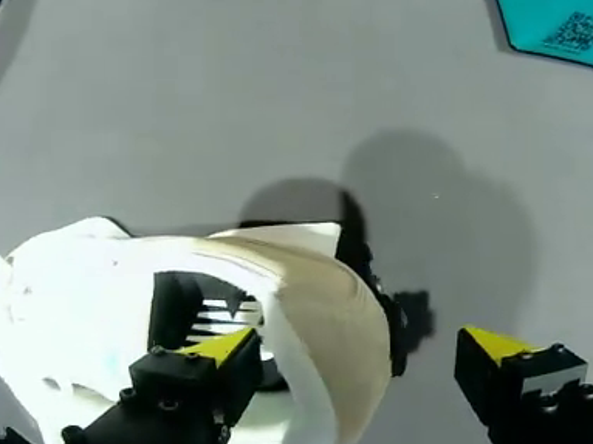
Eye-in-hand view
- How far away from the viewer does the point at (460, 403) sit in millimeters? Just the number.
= 166
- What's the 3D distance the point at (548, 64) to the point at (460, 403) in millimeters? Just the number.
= 244
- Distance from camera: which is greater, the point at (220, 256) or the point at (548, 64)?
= point at (548, 64)
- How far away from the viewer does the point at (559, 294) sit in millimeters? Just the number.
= 159
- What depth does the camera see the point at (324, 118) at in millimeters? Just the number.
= 182
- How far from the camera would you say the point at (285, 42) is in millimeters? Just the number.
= 187
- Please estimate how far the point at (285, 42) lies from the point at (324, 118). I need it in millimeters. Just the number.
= 59
